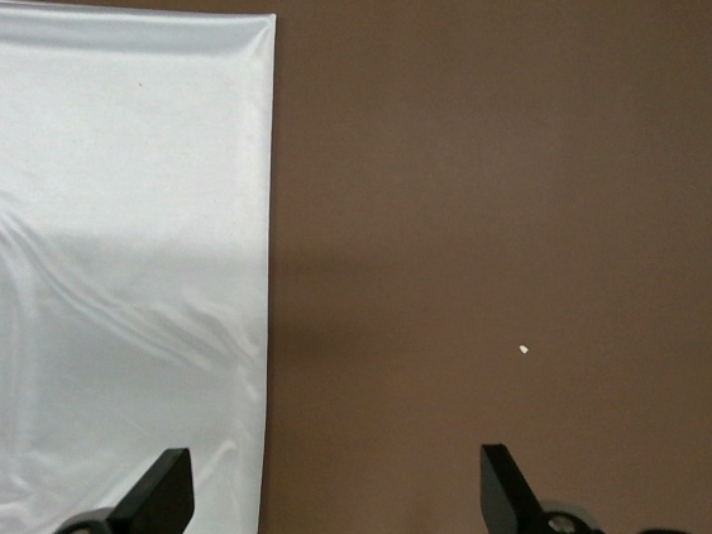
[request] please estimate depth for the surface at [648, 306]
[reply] 54.1 centimetres
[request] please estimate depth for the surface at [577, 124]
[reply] 51.9 centimetres
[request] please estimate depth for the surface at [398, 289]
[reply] 55.5 centimetres
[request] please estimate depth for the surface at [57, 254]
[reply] 57.0 centimetres
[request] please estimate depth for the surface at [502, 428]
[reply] 57.0 centimetres
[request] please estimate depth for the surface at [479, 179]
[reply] 53.3 centimetres
